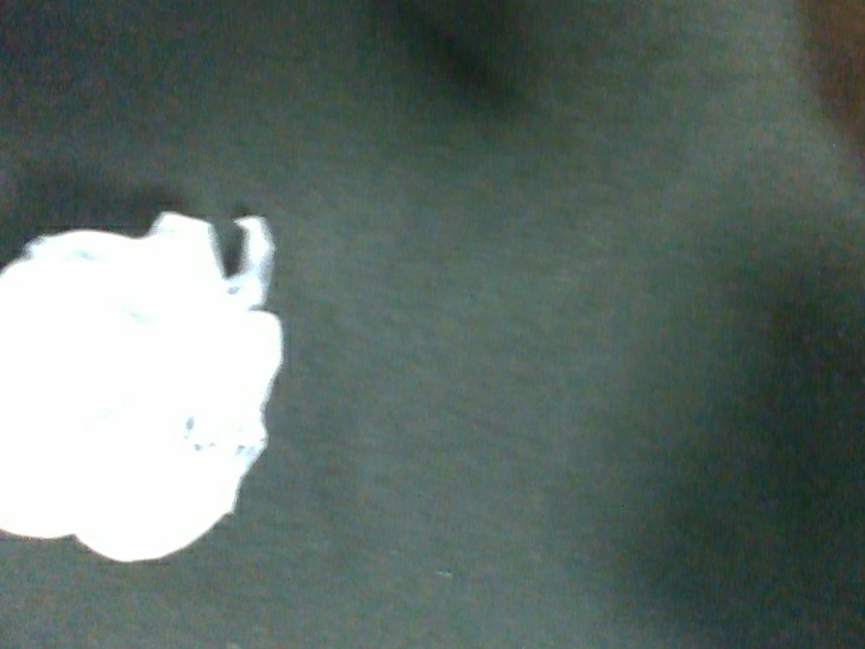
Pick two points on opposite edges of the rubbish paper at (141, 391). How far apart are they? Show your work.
Actual size ≈ 6.9 cm
Edge pixels: (141, 238), (141, 558)
Apparent size = 558 - 238 = 320 px
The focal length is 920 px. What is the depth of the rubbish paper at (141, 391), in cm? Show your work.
Distance = focal length × actual size / apparent size = 920 × 6.9 / 320 = 19.8 cm
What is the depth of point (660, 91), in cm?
21.9
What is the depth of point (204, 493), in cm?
20.1
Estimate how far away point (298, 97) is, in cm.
22.3
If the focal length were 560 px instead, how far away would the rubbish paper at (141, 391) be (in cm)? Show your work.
Distance = focal length × actual size / apparent size = 560 × 6.9 / 320 = 12.1 cm
